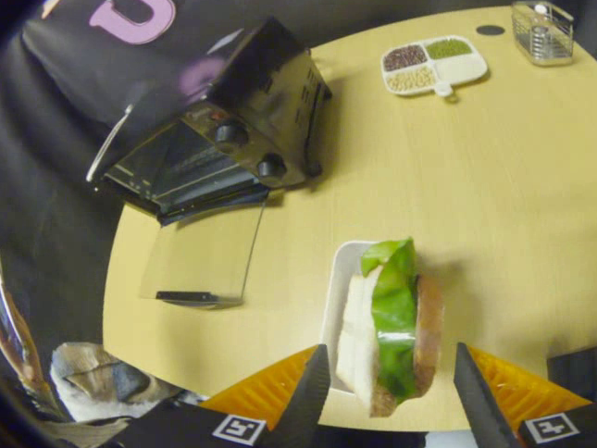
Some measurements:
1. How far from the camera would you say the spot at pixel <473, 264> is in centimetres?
24.4
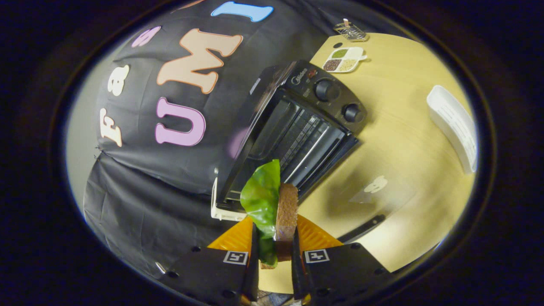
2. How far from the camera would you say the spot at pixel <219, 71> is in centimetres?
47.9
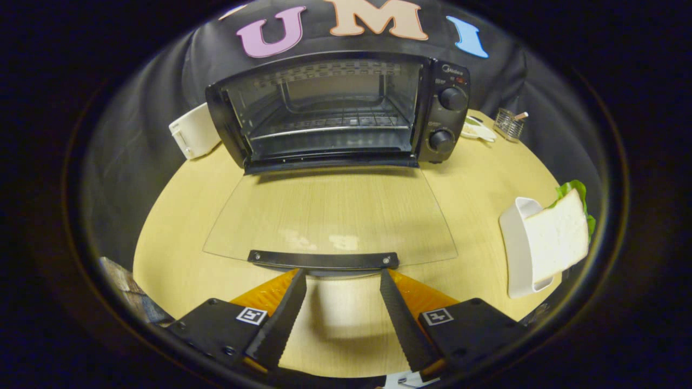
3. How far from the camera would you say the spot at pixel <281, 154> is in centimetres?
24.0
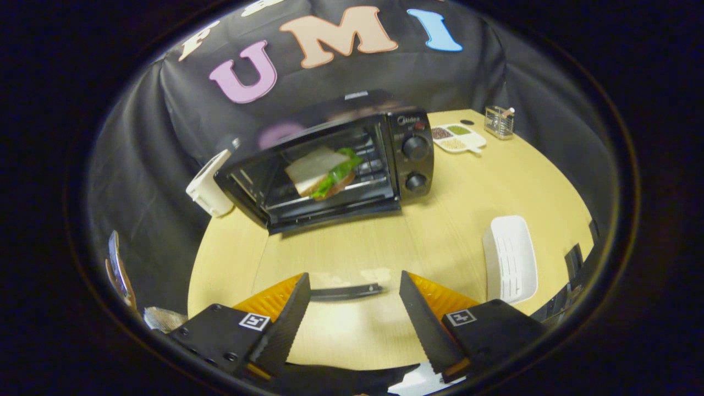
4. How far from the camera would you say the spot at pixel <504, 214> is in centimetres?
25.5
